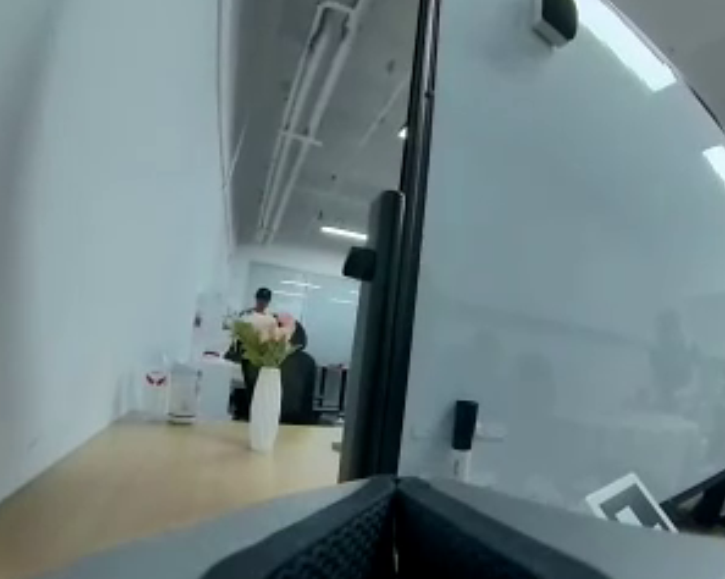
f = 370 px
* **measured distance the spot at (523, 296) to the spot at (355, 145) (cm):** 360.0
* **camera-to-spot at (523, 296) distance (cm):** 32.5
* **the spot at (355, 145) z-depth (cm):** 360.4
